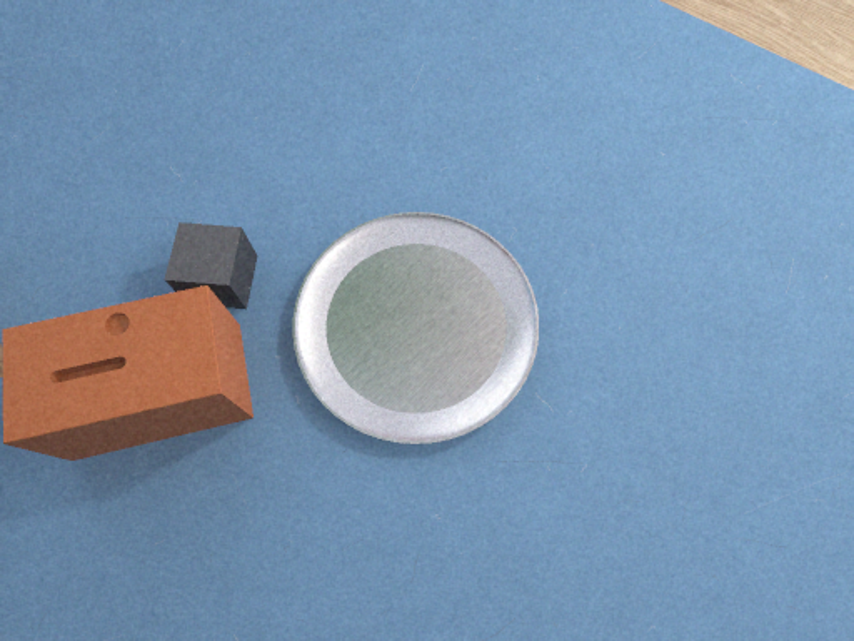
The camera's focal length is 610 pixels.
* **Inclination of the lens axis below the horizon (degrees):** 70
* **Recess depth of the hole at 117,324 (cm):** 0.5
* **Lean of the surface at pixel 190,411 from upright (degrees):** 0
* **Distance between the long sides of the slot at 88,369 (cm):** 0.7
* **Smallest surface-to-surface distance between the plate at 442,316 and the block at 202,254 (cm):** 3.6
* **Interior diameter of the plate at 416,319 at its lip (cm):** 16.2
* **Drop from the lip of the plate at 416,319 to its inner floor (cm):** 0.9
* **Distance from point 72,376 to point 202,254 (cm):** 10.4
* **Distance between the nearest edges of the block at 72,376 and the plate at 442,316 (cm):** 3.5
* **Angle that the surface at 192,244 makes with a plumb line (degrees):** 90
